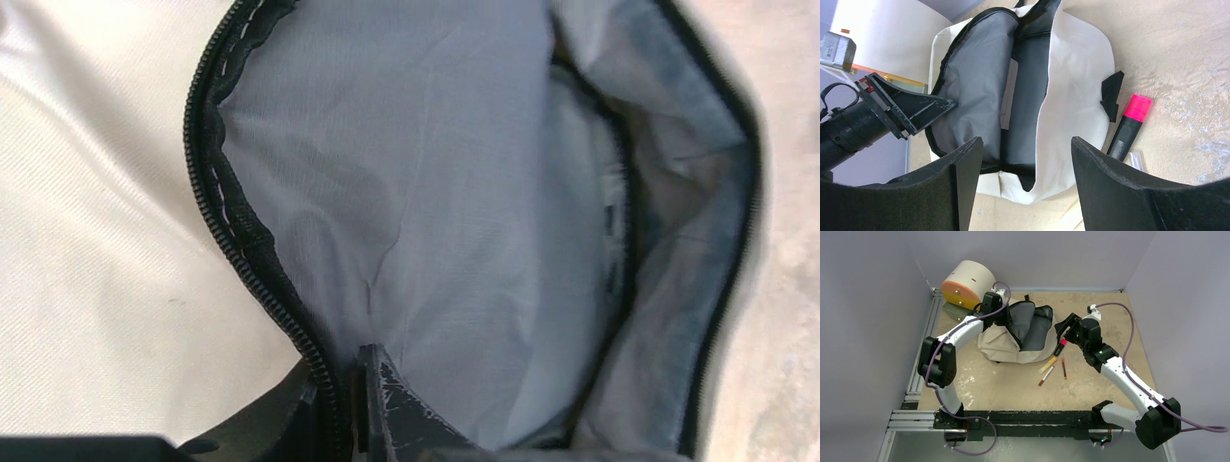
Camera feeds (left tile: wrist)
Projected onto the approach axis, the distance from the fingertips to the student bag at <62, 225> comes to 8.0 centimeters.
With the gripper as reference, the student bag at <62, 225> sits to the left.
